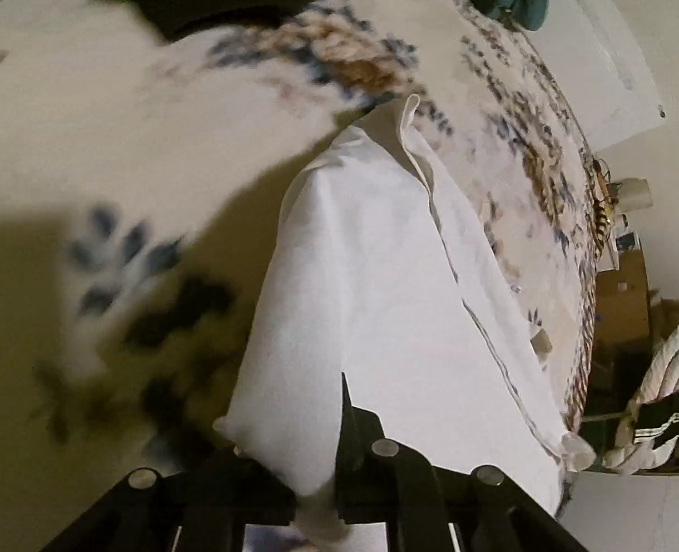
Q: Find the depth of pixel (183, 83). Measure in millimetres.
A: 163 mm
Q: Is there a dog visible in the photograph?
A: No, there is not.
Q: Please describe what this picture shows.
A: A black gripper grasps a piece of fabric above a surface covered with a floral-patterned textile, with assorted household items visible in the background at the right.
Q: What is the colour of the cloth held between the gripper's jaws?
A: White
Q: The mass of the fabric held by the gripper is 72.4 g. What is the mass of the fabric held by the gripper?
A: The mass of the fabric held by the gripper is 72.4 g.
